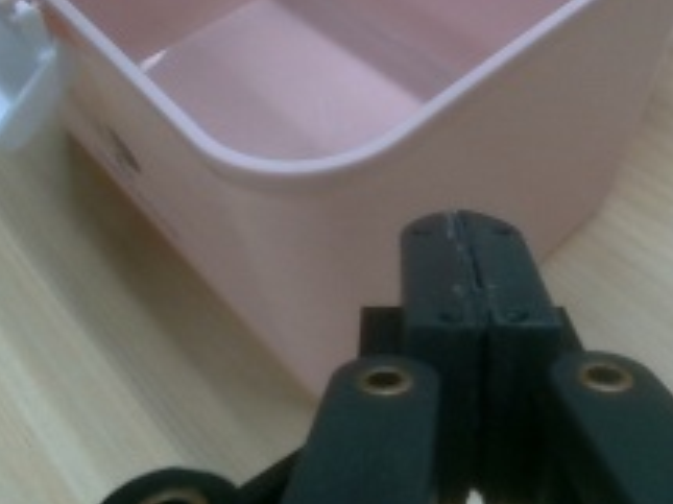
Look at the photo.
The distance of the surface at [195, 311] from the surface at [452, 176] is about 14 centimetres.
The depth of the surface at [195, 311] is 26 centimetres.
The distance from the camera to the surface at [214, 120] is 31 centimetres.
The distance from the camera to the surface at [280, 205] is 13 centimetres.
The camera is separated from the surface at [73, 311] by 26 centimetres.
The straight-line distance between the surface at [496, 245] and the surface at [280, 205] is 5 centimetres.
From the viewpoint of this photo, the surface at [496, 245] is 10 centimetres away.
